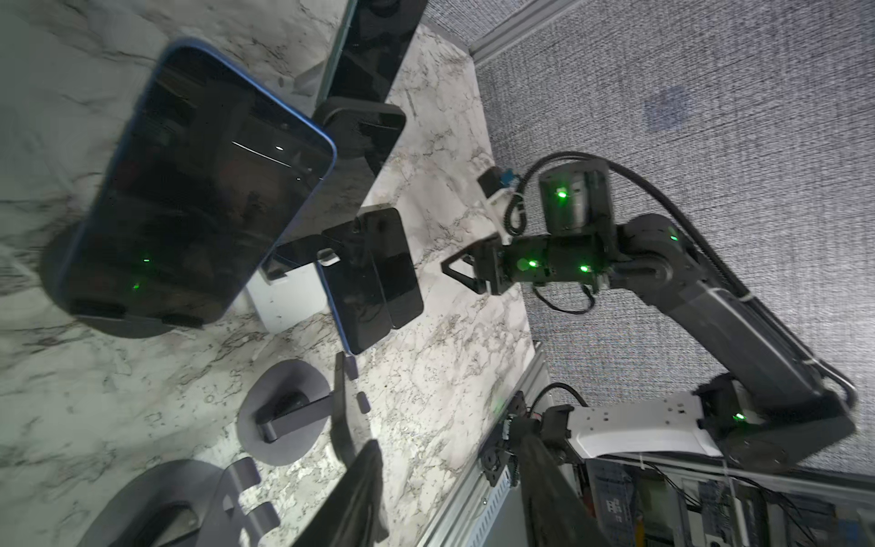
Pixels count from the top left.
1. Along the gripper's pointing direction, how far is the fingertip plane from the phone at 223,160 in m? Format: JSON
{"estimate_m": 0.088}
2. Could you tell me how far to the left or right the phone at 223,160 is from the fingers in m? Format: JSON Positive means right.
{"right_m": -0.102}
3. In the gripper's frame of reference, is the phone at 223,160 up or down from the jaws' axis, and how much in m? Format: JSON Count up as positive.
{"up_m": 0.071}
